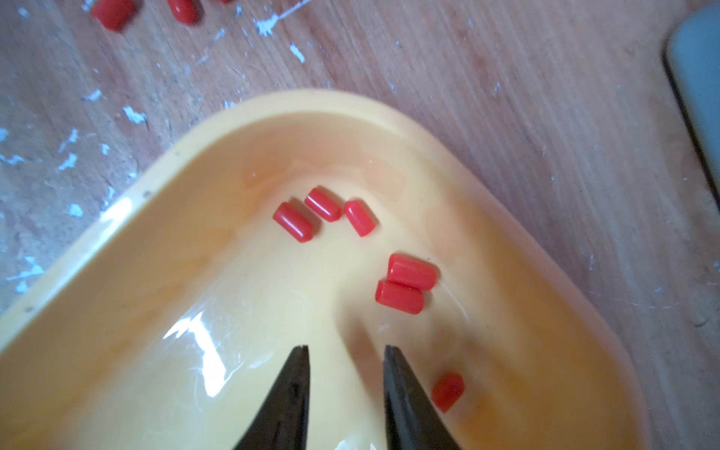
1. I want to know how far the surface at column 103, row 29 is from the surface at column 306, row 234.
Roughly 13.6 cm
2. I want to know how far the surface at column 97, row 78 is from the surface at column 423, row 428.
Roughly 18.9 cm
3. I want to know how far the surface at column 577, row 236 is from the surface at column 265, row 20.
Roughly 20.5 cm
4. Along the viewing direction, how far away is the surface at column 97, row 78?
Roughly 12.2 cm
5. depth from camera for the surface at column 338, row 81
Roughly 13.4 cm
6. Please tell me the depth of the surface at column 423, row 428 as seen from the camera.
Roughly 6.0 cm
